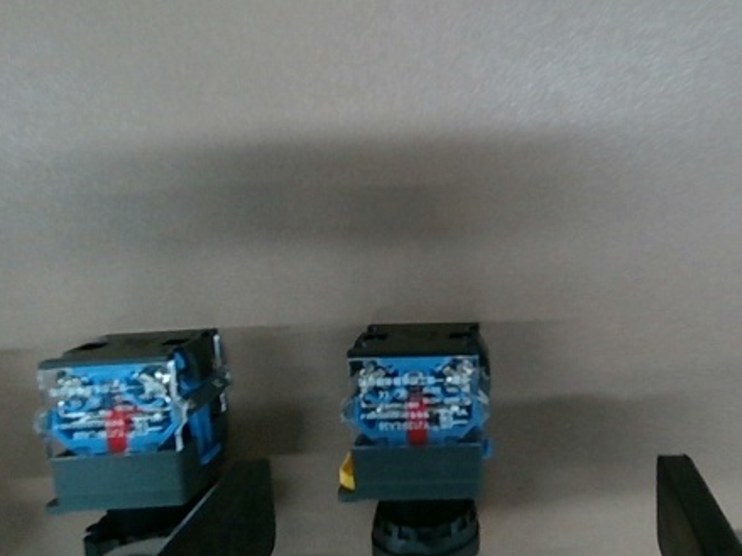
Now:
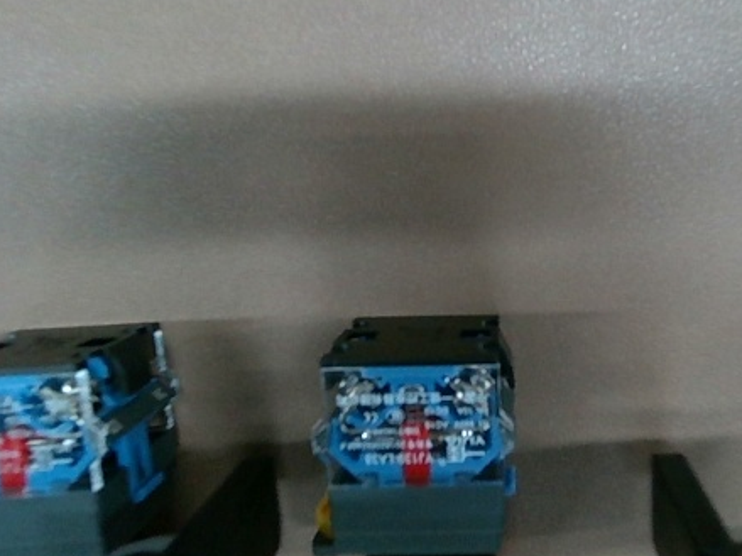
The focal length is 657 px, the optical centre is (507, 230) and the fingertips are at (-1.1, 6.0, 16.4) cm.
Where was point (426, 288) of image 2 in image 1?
[424, 299]
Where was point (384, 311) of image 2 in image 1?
[392, 317]
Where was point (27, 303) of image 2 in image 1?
[117, 312]
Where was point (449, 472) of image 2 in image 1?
[441, 436]
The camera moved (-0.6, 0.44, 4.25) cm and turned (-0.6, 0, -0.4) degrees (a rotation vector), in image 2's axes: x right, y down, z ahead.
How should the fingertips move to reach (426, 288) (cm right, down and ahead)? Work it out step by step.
Match in image 1: (424, 299)
Lens distortion: small
With the camera's turn undone = (424, 299) rotated by (0.6, 0, 0.4) degrees = (424, 291)
Parallax in y = 291 - 288 = 3 px, too small to triangulate
Estimated depth ≈ 14.4 cm
Right of the camera = (x - centre x) * depth / focal length = (426 - 507) * 14.4 / 657 = -1.8 cm
Down from the camera = (y - centre y) * depth / focal length = (288 - 230) * 14.4 / 657 = 1.3 cm
Offset = (right, down, depth) - fingertips = (-1.8, 1.3, 14.4) - (-1.1, 6.0, 16.4) = (-0.7, -4.7, -2.0) cm
Between the fingers? no
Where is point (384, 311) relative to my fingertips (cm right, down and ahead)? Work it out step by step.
Match in image 1: (392, 317)
Lens distortion: small
With the camera's turn undone = (392, 317) rotated by (0.6, 0, 0.4) degrees = (392, 309)
Parallax in x = 392 - 384 = 8 px, too small to triangulate
Estimated depth ≈ 14.5 cm
Right of the camera = (x - centre x) * depth / focal length = (384 - 507) * 14.5 / 657 = -2.7 cm
Down from the camera = (y - centre y) * depth / focal length = (311 - 230) * 14.5 / 657 = 1.8 cm
Offset = (right, down, depth) - fingertips = (-2.7, 1.8, 14.5) - (-1.1, 6.0, 16.4) = (-1.6, -4.2, -1.9) cm
Between the fingers? no
